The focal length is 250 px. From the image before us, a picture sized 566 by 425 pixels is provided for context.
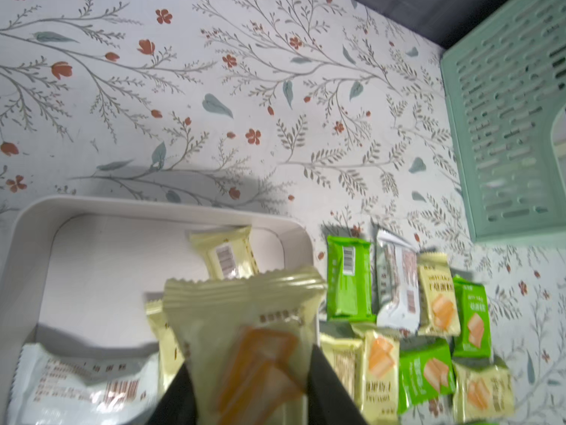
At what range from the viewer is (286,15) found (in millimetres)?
306

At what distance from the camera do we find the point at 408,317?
26.3 cm

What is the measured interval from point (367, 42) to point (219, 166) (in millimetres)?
272

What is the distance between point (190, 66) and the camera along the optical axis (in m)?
0.240

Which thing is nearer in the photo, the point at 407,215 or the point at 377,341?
the point at 377,341

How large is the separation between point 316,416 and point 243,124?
0.231 meters

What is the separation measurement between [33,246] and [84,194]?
0.176 ft

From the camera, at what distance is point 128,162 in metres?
0.197

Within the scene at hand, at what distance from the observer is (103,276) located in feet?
0.569

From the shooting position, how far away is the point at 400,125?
13.65 inches

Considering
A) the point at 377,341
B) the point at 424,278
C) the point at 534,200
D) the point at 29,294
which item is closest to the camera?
the point at 29,294

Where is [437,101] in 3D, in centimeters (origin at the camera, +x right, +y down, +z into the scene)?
(21.3, -14.6, 38.9)

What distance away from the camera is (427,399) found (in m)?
0.254

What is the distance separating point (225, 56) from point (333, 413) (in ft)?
0.944

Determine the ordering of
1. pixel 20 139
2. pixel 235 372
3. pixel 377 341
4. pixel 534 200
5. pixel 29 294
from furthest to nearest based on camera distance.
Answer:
pixel 534 200 > pixel 377 341 > pixel 20 139 > pixel 29 294 > pixel 235 372

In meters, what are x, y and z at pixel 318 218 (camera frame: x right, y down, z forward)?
(0.035, 0.006, 0.266)

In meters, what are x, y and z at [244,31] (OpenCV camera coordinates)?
(-0.044, -0.187, 0.276)

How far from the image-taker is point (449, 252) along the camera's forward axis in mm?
333

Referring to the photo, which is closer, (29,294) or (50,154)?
(29,294)

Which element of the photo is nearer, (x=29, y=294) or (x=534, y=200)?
(x=29, y=294)

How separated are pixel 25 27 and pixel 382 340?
0.400 meters

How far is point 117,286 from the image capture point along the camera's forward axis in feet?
0.577

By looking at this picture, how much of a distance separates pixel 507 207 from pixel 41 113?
0.473 meters
